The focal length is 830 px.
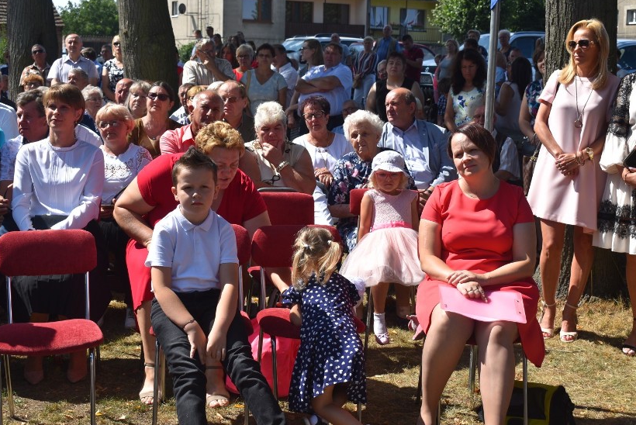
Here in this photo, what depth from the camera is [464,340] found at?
13.4 feet

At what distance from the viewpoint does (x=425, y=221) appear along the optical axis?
178 inches

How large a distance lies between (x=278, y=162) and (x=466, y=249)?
85.4 inches

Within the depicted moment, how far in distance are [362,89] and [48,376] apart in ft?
29.9

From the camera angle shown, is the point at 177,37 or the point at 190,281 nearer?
the point at 190,281

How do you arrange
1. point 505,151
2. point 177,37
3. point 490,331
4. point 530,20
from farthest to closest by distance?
point 177,37
point 530,20
point 505,151
point 490,331

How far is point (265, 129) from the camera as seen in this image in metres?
6.24

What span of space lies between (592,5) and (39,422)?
15.5 ft

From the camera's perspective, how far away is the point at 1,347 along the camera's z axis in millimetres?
3959

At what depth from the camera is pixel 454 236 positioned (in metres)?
4.43

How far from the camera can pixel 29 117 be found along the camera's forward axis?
625 centimetres

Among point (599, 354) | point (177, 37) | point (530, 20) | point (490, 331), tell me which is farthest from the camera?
point (177, 37)

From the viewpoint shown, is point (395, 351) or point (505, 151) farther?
point (505, 151)

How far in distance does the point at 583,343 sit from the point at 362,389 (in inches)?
88.3

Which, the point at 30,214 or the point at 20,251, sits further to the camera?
the point at 30,214

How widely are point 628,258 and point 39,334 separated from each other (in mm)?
3796

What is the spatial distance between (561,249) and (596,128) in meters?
0.88

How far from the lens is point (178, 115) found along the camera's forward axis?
26.3ft

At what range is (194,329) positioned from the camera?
158 inches

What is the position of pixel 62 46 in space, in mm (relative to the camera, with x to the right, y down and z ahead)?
(-11627, -7534, 37763)

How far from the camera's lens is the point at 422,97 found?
9875 mm

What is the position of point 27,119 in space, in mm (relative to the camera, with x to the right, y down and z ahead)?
(-2186, -697, 6248)

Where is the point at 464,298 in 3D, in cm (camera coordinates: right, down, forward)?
(74, 44, 417)
